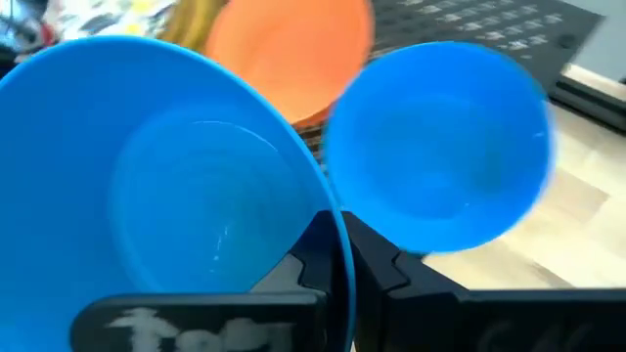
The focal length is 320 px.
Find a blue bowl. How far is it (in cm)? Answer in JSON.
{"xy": [437, 148], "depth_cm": 20.1}
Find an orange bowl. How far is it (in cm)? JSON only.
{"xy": [291, 44], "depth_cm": 26.2}
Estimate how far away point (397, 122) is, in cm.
20.5
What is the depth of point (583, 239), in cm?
29.1
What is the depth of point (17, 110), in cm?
10.4
